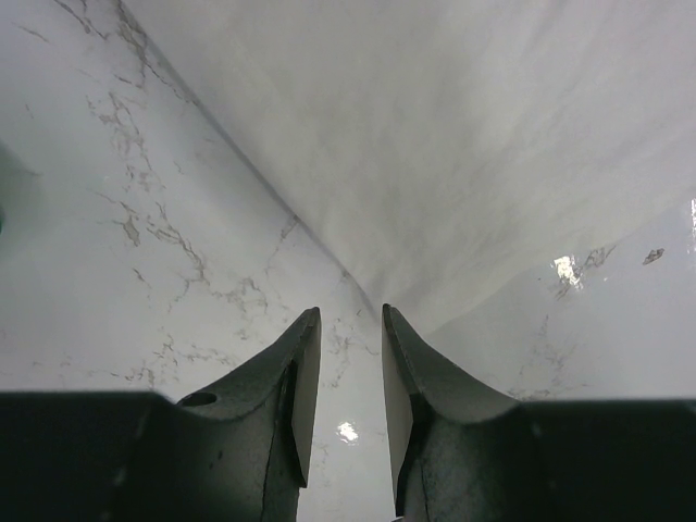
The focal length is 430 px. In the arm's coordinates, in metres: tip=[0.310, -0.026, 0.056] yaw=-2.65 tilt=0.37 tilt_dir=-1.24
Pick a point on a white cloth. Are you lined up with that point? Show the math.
White cloth: pixel (458, 141)
Where the gripper would land: (343, 252)
Error right in the picture ~ 0.046 m
Error up in the picture ~ 0.048 m
Picture right, in the arm's axes = (cos(yaw), sin(yaw)) = (cos(-2.65), sin(-2.65)) = (-0.882, -0.472)
Picture up, in the arm's axes = (-sin(yaw), cos(yaw)) = (0.472, -0.882)
Move = error right * picture right + error up * picture up = 0.046 * (-0.882, -0.472) + 0.048 * (0.472, -0.882) = (-0.018, -0.064) m
Target = tip + move = (0.310, -0.026) + (-0.018, -0.064) = (0.292, -0.090) m
Length of the move = sqrt((-0.018)**2 + (-0.064)**2) = 0.066 m
Lined up (within 0.02 m)? 0.066 >= 0.02, so no
